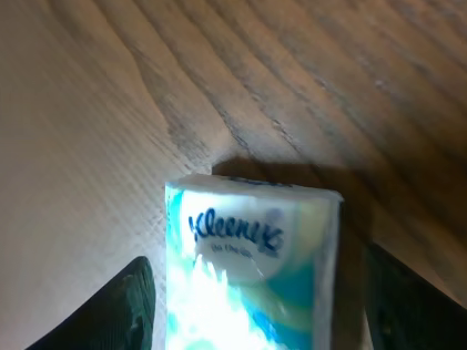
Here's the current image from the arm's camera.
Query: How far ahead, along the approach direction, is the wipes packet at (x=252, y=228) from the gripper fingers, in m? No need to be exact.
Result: 0.01 m
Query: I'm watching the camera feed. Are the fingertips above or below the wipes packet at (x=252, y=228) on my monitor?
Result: below
